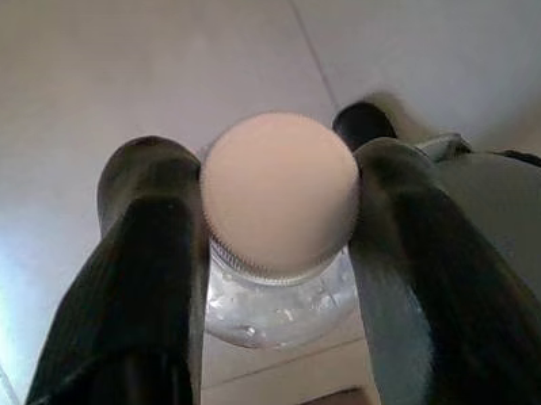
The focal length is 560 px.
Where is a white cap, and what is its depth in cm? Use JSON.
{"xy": [279, 176], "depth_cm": 8.9}
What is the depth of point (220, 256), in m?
0.09
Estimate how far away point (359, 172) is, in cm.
9.1
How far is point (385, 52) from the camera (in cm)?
60.5
